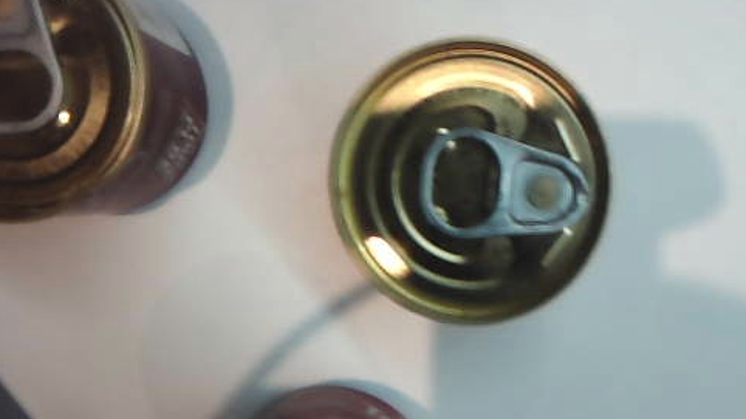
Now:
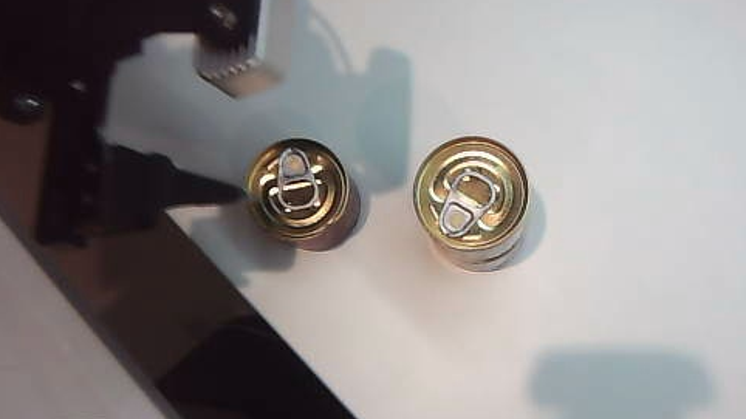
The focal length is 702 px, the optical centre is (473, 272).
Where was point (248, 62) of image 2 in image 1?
moved
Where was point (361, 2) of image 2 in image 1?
out of view
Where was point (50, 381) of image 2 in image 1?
out of view
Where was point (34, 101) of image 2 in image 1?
out of view
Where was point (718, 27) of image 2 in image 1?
out of view
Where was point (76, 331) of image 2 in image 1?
out of view
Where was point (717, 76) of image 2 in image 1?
out of view
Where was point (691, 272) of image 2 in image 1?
out of view
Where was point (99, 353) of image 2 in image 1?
out of view
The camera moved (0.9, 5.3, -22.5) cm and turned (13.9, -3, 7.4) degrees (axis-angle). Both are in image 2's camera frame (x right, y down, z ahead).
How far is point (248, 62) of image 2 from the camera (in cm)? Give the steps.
Same point in image 1: it moved, so can't triangulate
Depth ≈ 21.7 cm
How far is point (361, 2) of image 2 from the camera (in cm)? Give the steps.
Same point in image 1: out of view, so can't triangulate
Depth ≈ 41.6 cm
